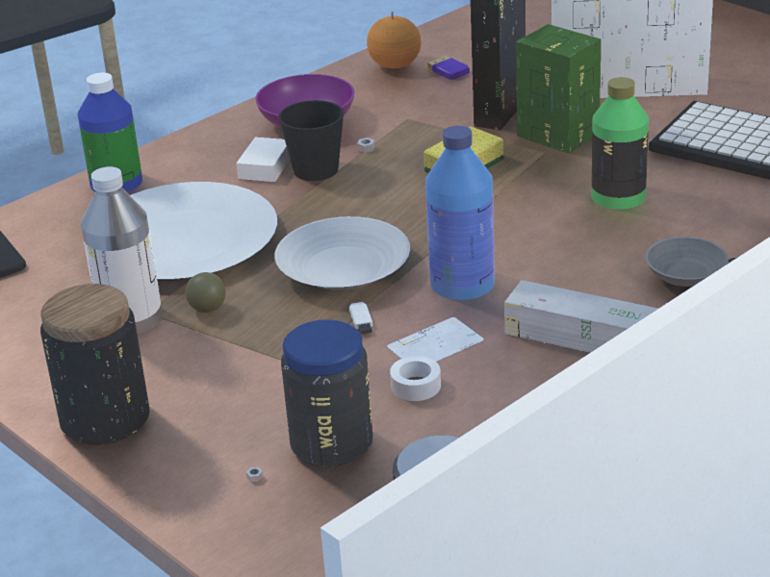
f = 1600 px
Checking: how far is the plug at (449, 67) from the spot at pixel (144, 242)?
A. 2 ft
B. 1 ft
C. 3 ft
A
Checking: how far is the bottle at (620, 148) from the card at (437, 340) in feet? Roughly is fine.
1 ft.
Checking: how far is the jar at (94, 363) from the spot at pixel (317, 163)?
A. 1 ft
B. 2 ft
B
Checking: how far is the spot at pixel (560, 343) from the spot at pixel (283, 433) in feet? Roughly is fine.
1 ft.
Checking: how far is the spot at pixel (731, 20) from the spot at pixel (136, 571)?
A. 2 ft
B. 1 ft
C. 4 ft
C
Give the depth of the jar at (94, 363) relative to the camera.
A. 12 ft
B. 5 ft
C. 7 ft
B
